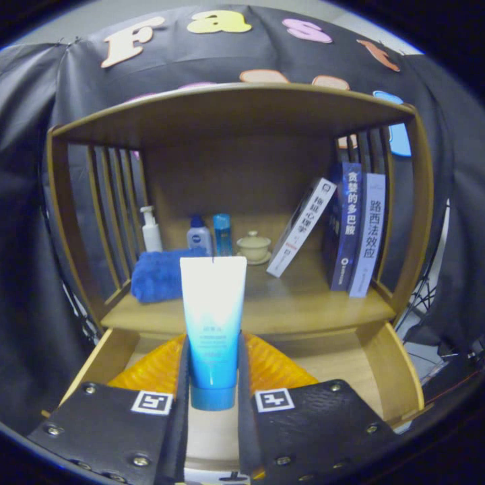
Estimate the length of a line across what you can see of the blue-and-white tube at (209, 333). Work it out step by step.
Real size: about 3.2 cm
Opposite edges: (186, 333), (240, 333)
Apparent size = 240 - 186 = 54 px
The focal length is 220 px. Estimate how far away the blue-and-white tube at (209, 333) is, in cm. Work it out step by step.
Distance = focal length * real size / apparent size = 220 * 3.2 / 54 = 13.0 cm
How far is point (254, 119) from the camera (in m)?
0.34
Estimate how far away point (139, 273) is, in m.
0.41
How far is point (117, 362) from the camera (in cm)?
34.2
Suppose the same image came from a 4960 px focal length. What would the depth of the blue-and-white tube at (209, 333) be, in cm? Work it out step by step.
Distance = focal length * real size / apparent size = 4960 * 3.2 / 54 = 293.9 cm
